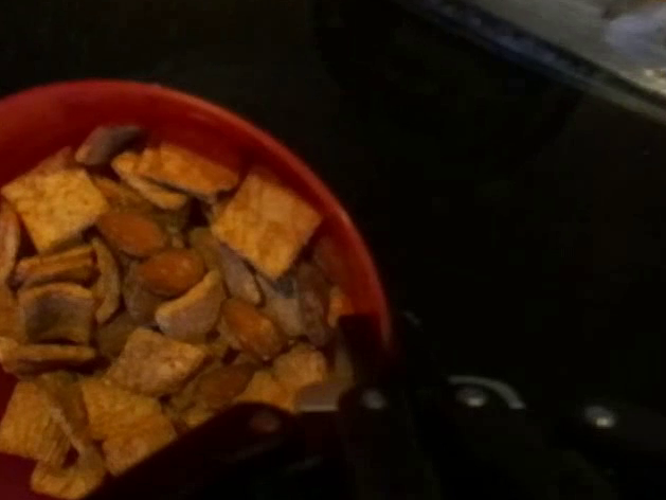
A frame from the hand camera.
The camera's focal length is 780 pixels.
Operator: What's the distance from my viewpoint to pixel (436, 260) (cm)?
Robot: 27.2 cm
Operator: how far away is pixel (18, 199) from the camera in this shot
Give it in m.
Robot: 0.180 m
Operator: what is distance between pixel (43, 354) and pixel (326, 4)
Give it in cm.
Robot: 14.2 cm
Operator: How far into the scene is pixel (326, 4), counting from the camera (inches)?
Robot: 10.0 in
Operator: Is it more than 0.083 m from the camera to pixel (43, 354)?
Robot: yes
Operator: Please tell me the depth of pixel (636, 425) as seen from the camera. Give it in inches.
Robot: 4.8 in
